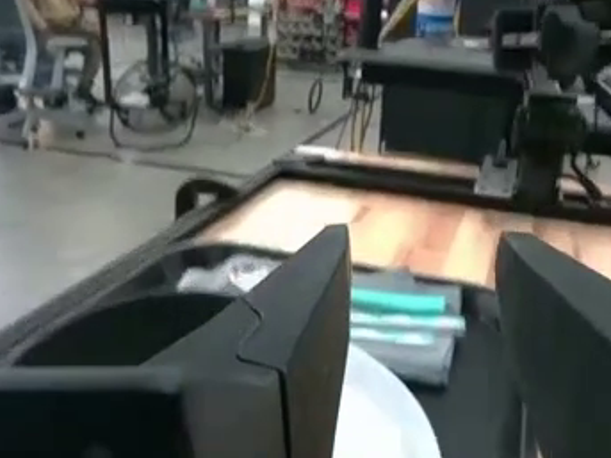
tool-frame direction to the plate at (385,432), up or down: down
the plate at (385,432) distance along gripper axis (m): 0.160
